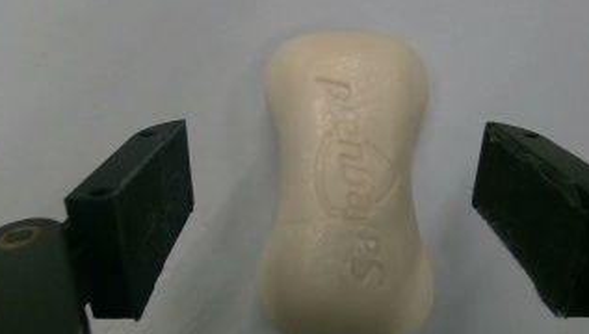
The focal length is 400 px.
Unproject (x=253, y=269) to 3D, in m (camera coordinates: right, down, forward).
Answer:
(-0.013, 0.034, 0.135)

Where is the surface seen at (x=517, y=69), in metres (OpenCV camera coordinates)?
(0.081, -0.036, 0.142)

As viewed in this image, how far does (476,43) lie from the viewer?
0.473ft

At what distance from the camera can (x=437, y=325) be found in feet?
0.429

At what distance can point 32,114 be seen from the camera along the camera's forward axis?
0.476ft

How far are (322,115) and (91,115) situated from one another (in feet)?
0.283

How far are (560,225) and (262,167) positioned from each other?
0.296 ft

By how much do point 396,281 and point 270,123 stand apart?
0.223 ft

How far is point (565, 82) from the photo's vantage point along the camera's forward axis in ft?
0.463

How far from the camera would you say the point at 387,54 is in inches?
4.47

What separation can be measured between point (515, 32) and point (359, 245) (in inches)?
4.08

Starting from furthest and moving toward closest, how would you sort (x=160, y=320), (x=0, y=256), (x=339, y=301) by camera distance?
(x=160, y=320)
(x=339, y=301)
(x=0, y=256)

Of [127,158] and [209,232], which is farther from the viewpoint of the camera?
[209,232]

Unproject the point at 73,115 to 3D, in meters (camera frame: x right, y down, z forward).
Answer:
(-0.078, -0.018, 0.144)

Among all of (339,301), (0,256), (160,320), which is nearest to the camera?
(0,256)

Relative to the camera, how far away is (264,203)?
0.138 meters

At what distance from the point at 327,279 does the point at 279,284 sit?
1.3 cm

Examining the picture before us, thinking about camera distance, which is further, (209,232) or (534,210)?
(209,232)

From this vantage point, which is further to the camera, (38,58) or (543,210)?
(38,58)

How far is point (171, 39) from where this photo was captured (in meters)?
0.148

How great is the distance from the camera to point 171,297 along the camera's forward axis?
0.441ft

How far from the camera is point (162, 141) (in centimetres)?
9.3
